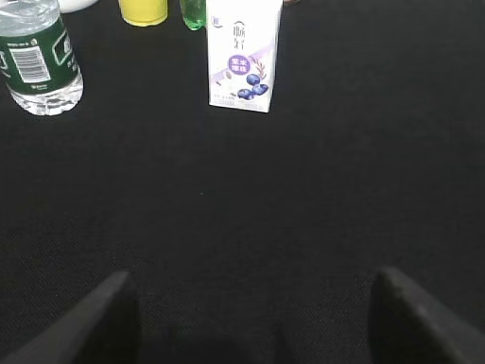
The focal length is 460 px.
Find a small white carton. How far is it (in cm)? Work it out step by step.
Location: (242, 26)
Edge pixels: (208, 56), (275, 56)
Span in pixels = 275 - 208 = 67 px
Real span ~ 5.1 cm
Distance from the camera = focal length * real span / span in pixels = 460 * 5.1 / 67 = 35.0 cm
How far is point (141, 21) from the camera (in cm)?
44.9
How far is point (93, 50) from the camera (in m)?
0.425
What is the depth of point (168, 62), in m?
0.421
